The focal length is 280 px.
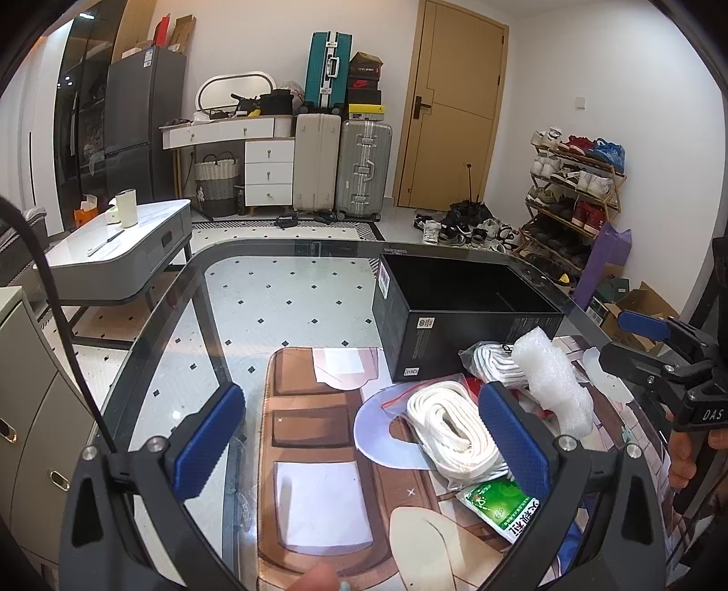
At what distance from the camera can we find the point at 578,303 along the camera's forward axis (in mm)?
1217

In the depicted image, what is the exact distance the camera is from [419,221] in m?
1.928

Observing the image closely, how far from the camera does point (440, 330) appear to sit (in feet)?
0.708

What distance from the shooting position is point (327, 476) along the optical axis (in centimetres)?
16.2

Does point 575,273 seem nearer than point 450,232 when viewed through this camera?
Yes

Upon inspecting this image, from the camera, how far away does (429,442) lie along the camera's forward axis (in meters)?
0.174

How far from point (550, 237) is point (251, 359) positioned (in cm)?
187.2

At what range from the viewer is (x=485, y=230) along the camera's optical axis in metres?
1.843

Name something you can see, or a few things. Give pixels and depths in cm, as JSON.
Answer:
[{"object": "coiled white strap", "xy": [446, 428], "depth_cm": 17.6}]

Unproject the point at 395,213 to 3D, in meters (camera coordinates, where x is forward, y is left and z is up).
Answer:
(2.271, -0.277, 0.747)

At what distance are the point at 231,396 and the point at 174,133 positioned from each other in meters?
2.160

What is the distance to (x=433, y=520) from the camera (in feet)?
0.453

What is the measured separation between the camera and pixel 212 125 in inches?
55.41

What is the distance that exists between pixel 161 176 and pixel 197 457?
2.302 m

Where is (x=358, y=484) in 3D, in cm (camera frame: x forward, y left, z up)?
(15.9, 0.3, -12.3)

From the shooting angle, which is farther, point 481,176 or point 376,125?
point 481,176

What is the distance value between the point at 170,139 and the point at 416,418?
7.251ft

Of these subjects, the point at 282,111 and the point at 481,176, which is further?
the point at 481,176
